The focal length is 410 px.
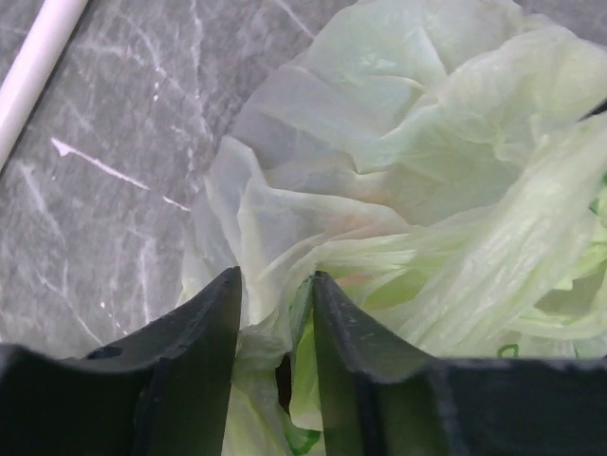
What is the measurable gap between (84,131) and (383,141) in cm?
26.6

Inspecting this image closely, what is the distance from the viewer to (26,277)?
1.104 feet

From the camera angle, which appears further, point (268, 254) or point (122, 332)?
point (122, 332)

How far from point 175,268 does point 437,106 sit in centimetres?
22.9

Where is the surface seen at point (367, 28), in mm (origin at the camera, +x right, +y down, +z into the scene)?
(35, -109, 225)

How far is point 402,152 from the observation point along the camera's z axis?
0.640ft

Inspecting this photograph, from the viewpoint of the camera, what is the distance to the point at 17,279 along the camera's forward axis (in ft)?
1.107

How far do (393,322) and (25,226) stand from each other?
0.341m

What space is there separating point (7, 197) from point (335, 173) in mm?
304

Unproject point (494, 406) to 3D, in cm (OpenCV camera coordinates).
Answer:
(1.5, 1.4, 3.2)

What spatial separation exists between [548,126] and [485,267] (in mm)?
94

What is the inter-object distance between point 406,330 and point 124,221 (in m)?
0.274

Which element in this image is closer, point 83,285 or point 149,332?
point 149,332

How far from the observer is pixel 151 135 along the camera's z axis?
0.330 metres

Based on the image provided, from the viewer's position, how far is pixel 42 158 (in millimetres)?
341

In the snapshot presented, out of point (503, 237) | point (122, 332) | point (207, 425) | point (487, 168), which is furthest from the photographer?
point (122, 332)

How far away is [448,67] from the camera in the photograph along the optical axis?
20.7 centimetres

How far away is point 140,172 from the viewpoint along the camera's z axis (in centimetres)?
32.9

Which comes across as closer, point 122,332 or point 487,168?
point 487,168

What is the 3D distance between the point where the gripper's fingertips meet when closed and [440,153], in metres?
0.101

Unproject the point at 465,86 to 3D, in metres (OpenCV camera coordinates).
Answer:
(0.070, -0.061, 0.178)

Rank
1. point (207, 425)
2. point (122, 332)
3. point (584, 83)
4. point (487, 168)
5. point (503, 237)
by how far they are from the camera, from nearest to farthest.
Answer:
point (207, 425) < point (503, 237) < point (584, 83) < point (487, 168) < point (122, 332)

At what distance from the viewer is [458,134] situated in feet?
0.607

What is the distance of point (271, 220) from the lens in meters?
0.201

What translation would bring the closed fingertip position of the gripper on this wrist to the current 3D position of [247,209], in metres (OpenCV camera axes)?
(-0.019, -0.028, 0.057)

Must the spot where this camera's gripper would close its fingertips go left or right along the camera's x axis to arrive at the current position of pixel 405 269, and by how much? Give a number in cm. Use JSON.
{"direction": "right", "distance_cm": 4.5}

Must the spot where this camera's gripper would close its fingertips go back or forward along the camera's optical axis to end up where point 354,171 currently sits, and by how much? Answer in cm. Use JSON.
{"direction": "forward", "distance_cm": 5.5}
